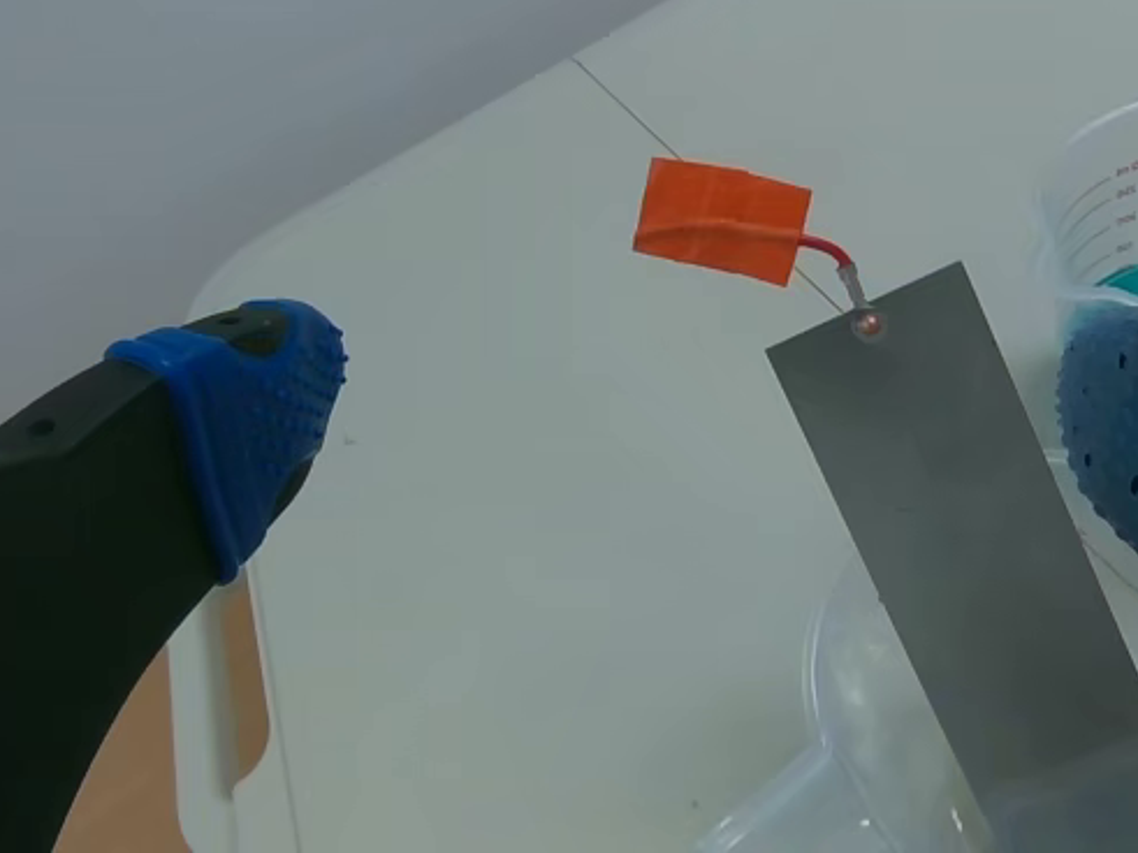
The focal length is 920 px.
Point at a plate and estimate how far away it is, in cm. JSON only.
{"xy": [981, 529], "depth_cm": 19.8}
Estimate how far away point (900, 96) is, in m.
0.436
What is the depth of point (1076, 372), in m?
0.105
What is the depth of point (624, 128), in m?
0.493
